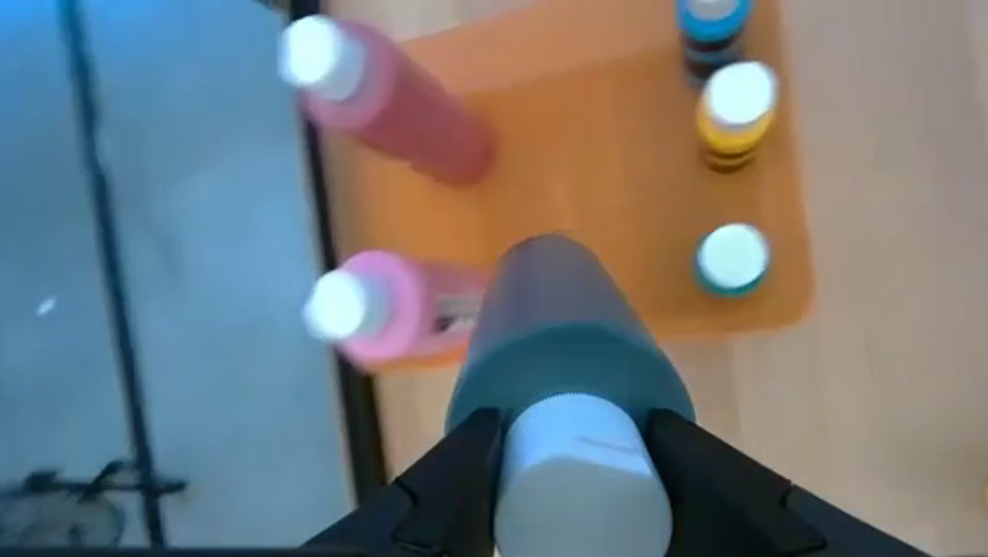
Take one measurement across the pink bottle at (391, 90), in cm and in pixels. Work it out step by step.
Actual size: about 4.4 cm
Edges: (366, 144), (407, 57)
Apparent size = sqrt((407 - 366)^2 + (144 - 57)^2) = 96 px
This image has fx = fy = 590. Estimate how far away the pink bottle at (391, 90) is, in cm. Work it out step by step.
Depth = focal length * actual size / apparent size = 590 * 4.4 / 96 = 27.0 cm
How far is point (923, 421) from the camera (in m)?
0.320
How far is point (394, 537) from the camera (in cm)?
6.0
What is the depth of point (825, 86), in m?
0.327
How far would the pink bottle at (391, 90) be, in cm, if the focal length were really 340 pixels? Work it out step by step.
Depth = focal length * actual size / apparent size = 340 * 4.4 / 96 = 15.6 cm
